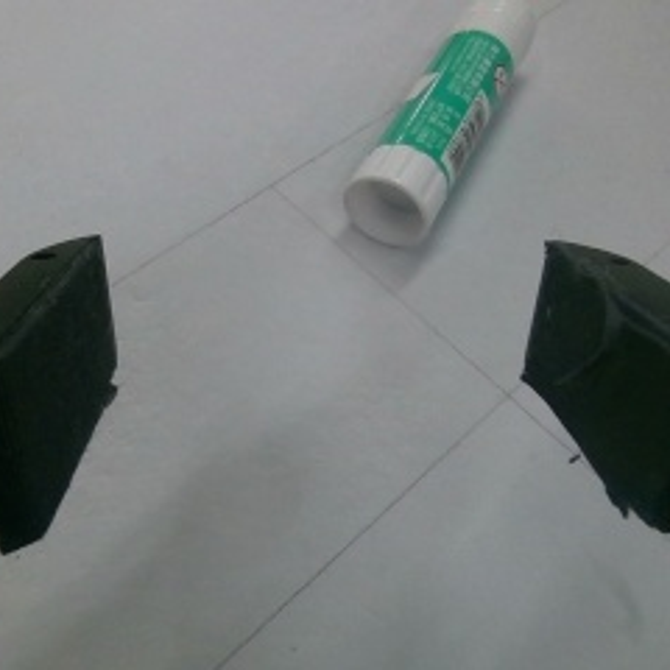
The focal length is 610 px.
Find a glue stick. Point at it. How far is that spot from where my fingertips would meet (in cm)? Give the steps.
Where the fingertips would meet: pixel (308, 309), depth ~ 10.8 cm
Glue stick: pixel (406, 174), depth ~ 15.6 cm
Ahead = object depth - fingertip depth = 15.6 - 10.8 = 4.8 cm
Right of the fingertips ~ 2.7 cm
Down from the fingertips ~ -3.7 cm
Distance = sqrt(ahead**2 + right**2 + down**2) = sqrt(4.8**2 + 2.7**2 + (-3.7)**2) = 6.6 cm
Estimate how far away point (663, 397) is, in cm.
7.6
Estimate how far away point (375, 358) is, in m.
0.16
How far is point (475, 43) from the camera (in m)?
0.18
